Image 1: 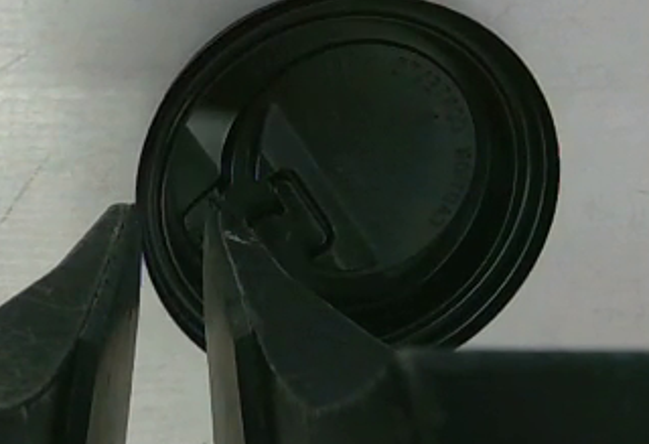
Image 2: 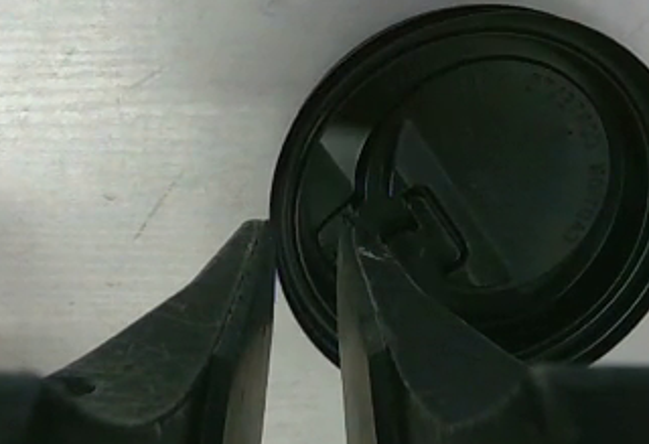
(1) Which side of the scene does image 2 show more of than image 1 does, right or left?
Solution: Left.
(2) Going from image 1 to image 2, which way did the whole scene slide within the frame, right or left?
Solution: Right.
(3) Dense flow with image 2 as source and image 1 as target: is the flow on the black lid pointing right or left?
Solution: Left.
